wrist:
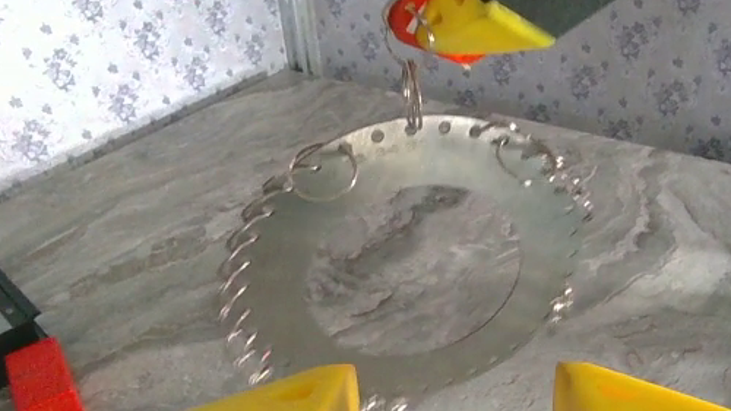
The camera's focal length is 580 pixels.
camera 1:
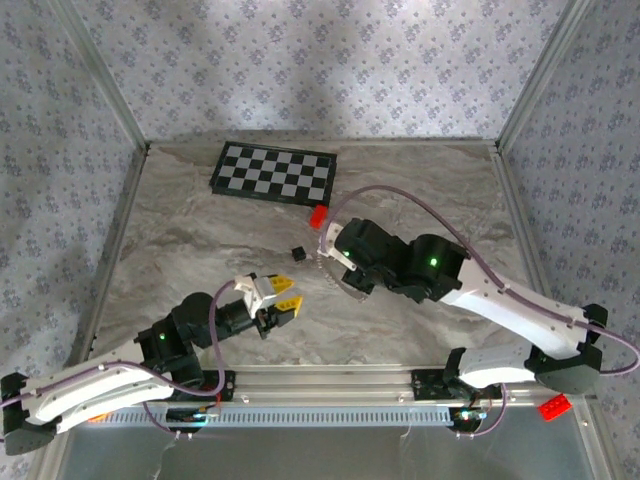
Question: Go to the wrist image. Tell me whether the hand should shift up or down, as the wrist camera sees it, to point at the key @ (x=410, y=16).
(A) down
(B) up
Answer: B

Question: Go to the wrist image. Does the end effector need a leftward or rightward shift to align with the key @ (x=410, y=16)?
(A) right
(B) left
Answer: B

